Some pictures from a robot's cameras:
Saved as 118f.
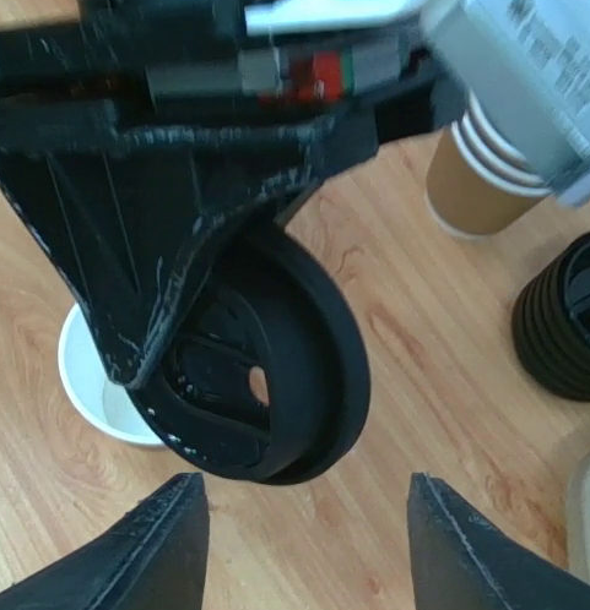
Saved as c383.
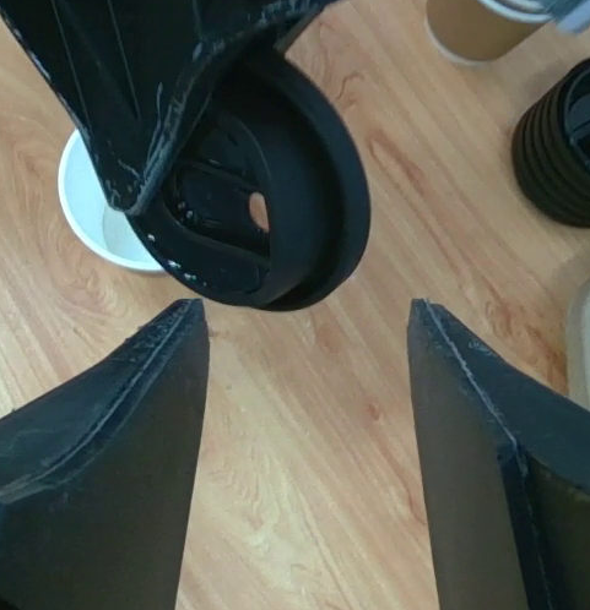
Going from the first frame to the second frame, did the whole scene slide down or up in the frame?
Up.
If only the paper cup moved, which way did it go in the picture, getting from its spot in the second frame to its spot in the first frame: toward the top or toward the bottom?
Toward the bottom.
